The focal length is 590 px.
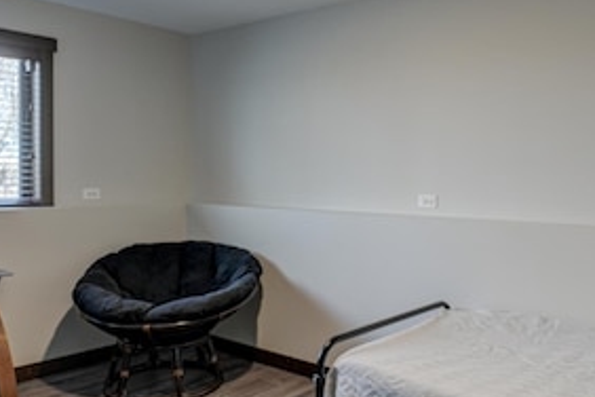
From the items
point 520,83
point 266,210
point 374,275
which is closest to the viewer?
point 520,83

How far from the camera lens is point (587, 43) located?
9.32 ft

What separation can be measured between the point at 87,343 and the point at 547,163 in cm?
340

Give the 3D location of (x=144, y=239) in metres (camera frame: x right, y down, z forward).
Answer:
(-1.15, 0.31, 4.75)

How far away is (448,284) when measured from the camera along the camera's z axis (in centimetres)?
330

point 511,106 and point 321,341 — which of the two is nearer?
point 511,106

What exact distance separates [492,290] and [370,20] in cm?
190

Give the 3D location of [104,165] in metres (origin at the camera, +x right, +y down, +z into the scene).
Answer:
(-1.40, -0.25, 4.58)

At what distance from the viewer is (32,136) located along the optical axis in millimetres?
4287

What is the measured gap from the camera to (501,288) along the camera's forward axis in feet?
10.1

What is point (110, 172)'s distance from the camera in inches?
182

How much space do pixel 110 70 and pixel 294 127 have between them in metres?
1.46

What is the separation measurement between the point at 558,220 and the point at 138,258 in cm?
295

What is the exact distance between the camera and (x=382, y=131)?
3769 mm

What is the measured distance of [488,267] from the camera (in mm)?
3136

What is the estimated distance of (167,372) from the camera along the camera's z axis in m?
4.19

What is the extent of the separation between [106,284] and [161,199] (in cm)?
99

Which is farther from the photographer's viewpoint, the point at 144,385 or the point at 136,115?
the point at 136,115

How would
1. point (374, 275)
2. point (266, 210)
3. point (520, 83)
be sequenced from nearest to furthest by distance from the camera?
1. point (520, 83)
2. point (374, 275)
3. point (266, 210)

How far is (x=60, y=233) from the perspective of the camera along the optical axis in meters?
4.28

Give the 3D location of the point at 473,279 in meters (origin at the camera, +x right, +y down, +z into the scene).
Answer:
(1.00, 0.45, 3.20)

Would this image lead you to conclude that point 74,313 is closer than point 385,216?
No

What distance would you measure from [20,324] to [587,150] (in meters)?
3.68
